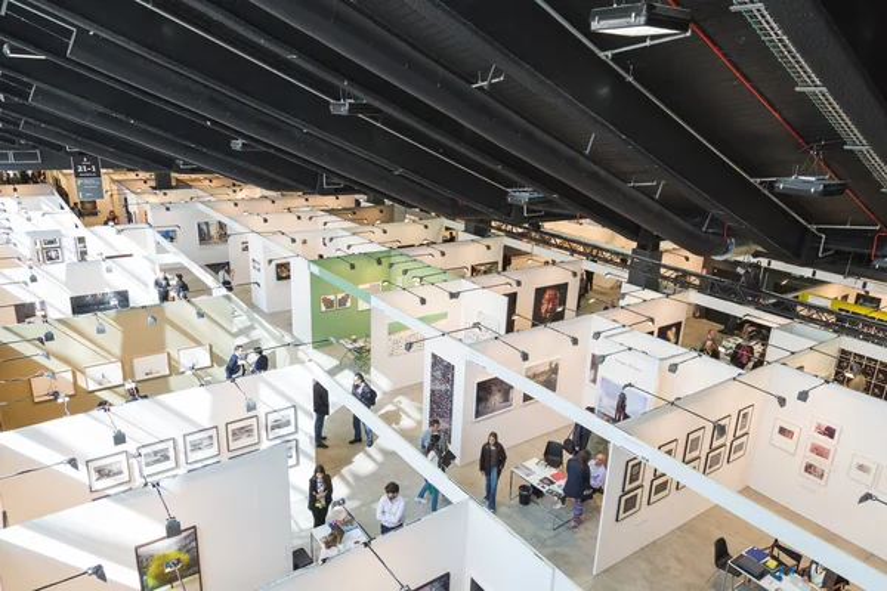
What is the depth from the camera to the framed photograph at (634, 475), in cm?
639.8
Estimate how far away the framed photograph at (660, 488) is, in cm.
679.7
